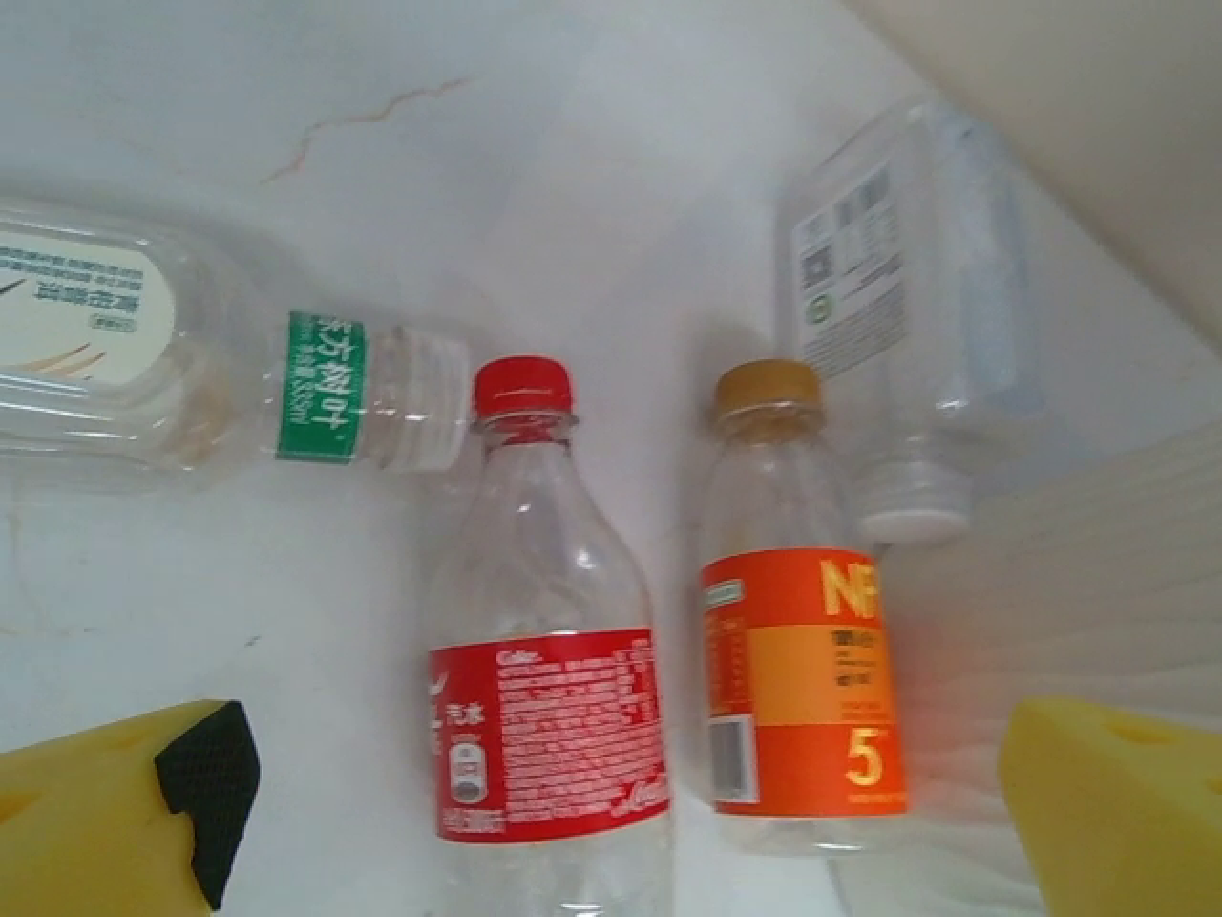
Copying the photo's arrangement of the orange-label bottle at (x=804, y=730) and the red label at (x=545, y=721) onto a shelf, which side would the red label at (x=545, y=721) occupy, left or right? Answer: left
Suppose the red label at (x=545, y=721) stays put and the orange-label bottle at (x=804, y=730) is blown toward it. Would the orange-label bottle at (x=804, y=730) drift to the right in the photo? Answer: no
